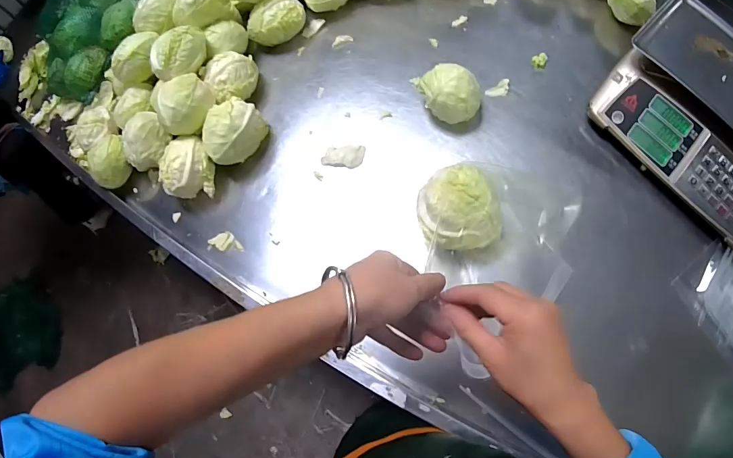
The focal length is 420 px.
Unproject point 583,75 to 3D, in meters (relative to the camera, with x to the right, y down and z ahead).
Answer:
(0.362, -0.277, 0.616)

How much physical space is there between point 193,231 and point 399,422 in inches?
17.62

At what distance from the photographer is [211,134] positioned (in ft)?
1.97

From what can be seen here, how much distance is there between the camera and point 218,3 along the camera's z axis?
0.64m

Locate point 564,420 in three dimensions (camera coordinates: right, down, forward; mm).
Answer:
(134, 130, 239)

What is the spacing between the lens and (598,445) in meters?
0.23

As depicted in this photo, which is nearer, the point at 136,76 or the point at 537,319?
the point at 537,319

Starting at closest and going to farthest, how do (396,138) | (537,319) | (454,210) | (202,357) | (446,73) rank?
(202,357) < (537,319) < (454,210) < (446,73) < (396,138)

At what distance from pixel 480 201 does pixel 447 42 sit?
356 millimetres

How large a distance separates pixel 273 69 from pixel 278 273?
393 mm

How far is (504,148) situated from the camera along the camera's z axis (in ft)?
1.97

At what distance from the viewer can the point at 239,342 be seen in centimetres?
22.3

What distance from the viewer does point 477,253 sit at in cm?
52.5

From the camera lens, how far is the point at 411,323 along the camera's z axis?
0.34 metres

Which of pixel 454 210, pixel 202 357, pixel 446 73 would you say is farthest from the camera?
pixel 446 73

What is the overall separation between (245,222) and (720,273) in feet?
2.47

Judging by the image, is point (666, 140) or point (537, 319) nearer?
point (537, 319)

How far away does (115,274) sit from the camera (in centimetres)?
168.9

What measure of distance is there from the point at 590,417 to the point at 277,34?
0.75 metres

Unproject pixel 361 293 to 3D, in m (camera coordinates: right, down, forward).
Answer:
(-0.003, 0.042, 0.269)

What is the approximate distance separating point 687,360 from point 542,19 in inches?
25.21

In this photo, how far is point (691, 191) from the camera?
47.9 centimetres

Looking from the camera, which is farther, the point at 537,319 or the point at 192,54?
the point at 192,54
